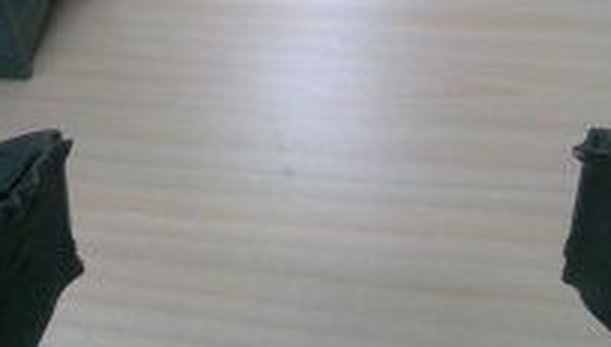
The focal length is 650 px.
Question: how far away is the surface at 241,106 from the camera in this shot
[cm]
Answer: approx. 24.0 centimetres

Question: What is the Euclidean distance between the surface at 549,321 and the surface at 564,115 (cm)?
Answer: approx. 9.0 centimetres

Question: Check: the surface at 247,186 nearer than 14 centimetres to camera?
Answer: nope

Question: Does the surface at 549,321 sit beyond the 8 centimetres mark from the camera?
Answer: yep

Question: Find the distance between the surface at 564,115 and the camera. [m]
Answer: approx. 0.236 metres

